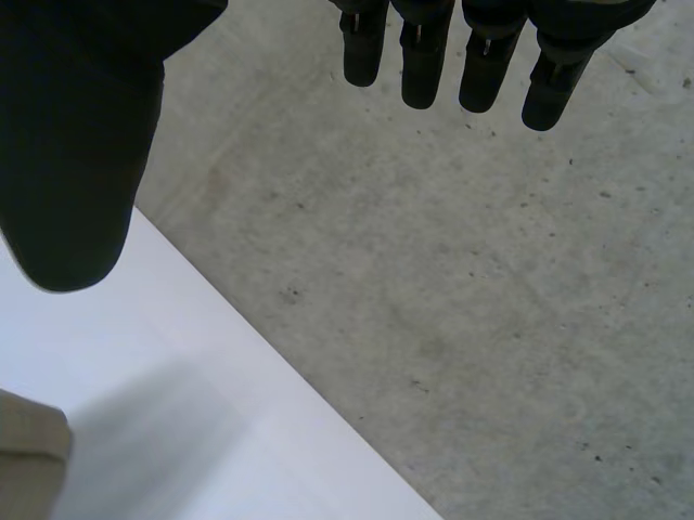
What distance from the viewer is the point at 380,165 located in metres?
0.556

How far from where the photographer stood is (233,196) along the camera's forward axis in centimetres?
59.0

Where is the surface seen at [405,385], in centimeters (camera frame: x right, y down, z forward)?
(8.4, 17.5, 57.9)

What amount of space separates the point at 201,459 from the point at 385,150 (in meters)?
0.406

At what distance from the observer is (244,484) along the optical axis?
375 millimetres

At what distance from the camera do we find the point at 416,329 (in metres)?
0.569

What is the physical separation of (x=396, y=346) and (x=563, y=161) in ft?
1.027

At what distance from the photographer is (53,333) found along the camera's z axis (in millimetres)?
348

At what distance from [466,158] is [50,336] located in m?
0.478

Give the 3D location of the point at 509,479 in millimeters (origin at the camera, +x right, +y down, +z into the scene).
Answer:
(222, 299, 568)

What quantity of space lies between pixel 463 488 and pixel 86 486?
47.7 centimetres

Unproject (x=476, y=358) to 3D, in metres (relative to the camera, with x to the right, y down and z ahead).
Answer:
(0.175, 0.134, 0.560)

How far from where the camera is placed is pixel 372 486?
1.705ft

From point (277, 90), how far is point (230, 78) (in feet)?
0.221

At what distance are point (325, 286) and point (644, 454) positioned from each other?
45.9 centimetres

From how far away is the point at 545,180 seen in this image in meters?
0.524

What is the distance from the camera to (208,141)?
0.587m

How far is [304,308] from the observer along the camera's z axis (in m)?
0.590
